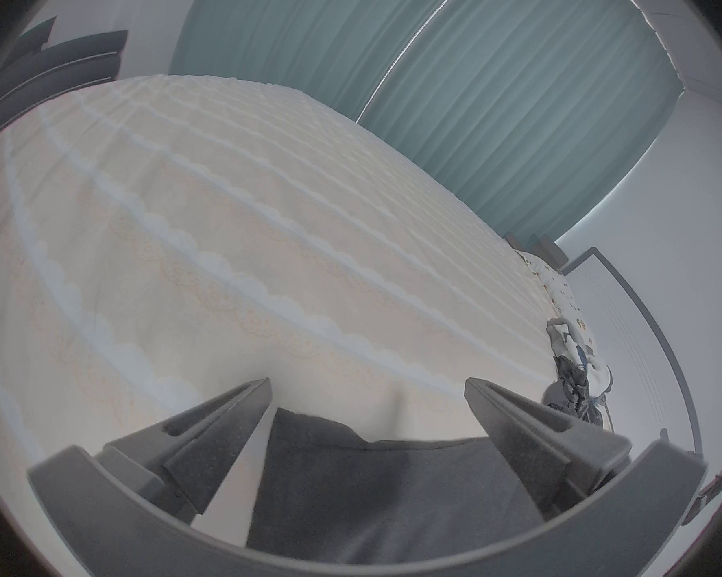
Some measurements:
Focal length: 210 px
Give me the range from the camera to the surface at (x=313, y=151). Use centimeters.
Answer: 32.5 centimeters.
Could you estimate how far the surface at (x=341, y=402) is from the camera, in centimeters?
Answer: 12.0 centimeters.
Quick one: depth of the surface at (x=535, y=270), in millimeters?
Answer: 990 millimeters.
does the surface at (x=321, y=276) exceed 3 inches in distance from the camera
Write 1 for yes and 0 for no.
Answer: 1
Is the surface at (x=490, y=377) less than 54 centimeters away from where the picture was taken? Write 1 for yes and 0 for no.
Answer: 1
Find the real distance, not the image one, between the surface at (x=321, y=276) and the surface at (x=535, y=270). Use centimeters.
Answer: 132.1 centimeters.
